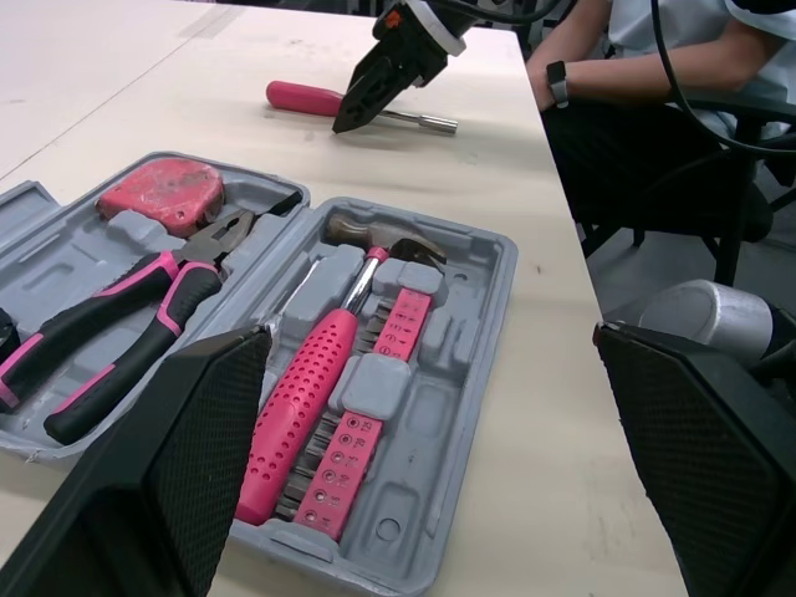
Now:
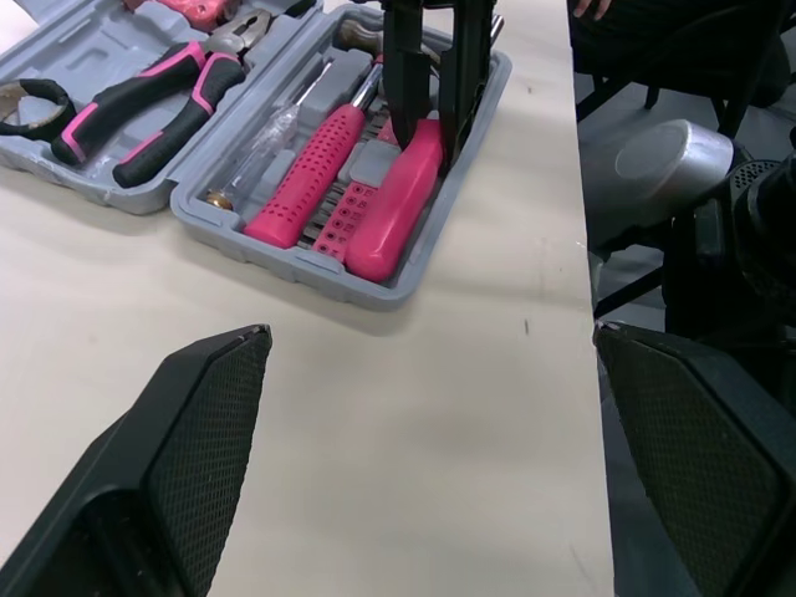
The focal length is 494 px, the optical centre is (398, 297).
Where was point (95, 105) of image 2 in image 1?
[39, 335]
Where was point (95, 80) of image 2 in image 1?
[50, 303]
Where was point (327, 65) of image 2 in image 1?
[314, 263]
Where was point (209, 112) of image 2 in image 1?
[176, 333]
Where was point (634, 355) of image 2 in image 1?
on the gripper
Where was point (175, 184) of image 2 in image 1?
hidden
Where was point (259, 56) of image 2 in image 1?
[238, 261]
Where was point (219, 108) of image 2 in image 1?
[188, 327]
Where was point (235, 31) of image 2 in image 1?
[214, 235]
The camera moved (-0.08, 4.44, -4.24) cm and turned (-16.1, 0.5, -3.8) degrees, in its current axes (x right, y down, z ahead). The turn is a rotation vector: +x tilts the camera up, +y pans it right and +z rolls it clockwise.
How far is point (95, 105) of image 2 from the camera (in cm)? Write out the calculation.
Match in image 1: (39, 335)
Lens distortion: small
With the camera's turn undone = (39, 335) rotated by (16.1, -0.5, 3.8) degrees = (26, 169)
Disparity in x = 26 − 95 = -69 px
Pixels from centre = 26 − 398 = -372 px
Depth = (focal length × move right − pixels from centre × move ahead) / disparity = (494 × (-0.08) − (-372) × (-4.24)) / (-69) = (-39.52 − 1577.28) / (-69) = -1616.8 / (-69) = 23.4 cm
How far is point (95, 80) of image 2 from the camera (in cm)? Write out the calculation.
Match in image 1: (50, 303)
Lens distortion: small
With the camera's turn undone = (50, 303) rotated by (16.1, -0.5, 3.8) degrees = (33, 136)
Disparity in x = 33 − 95 = -62 px
Pixels from centre = 33 − 398 = -365 px
Depth = (focal length × move right − pixels from centre × move ahead) / disparity = (494 × (-0.08) − (-365) × (-4.24)) / (-62) = (-39.52 − 1547.6) / (-62) = -1587.12 / (-62) = 25.6 cm
